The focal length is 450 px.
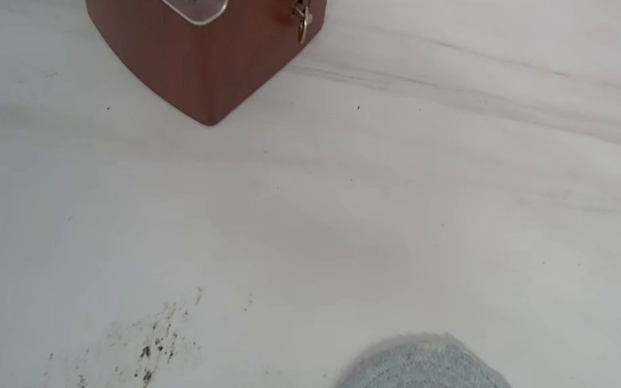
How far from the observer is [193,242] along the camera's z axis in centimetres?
23.5

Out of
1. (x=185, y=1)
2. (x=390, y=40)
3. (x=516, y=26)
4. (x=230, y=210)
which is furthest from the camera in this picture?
(x=516, y=26)

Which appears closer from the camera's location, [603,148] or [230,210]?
[230,210]

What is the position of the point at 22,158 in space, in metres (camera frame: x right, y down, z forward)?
(-0.134, -0.016, 0.239)

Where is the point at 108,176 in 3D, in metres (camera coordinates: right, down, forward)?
(-0.096, -0.008, 0.241)

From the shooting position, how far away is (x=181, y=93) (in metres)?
0.243

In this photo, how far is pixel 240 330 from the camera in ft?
0.735

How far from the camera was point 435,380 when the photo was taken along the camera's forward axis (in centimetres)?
22.6

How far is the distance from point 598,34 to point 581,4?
27mm

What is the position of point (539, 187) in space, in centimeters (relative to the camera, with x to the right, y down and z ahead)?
(14.6, -0.4, 27.2)

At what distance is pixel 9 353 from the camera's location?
21.1 centimetres

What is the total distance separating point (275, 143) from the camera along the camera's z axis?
259mm

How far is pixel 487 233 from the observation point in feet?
0.841

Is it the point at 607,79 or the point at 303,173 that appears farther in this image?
the point at 607,79

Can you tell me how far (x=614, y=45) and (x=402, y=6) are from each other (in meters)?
0.173

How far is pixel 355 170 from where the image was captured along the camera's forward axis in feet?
0.851

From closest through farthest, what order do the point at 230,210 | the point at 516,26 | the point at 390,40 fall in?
the point at 230,210
the point at 390,40
the point at 516,26

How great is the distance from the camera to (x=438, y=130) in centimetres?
27.6

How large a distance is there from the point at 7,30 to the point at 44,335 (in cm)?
14.9

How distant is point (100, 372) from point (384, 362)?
0.422 feet

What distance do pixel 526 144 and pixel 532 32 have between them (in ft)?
0.297

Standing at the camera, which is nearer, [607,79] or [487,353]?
[487,353]

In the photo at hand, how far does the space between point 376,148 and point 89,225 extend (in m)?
0.151
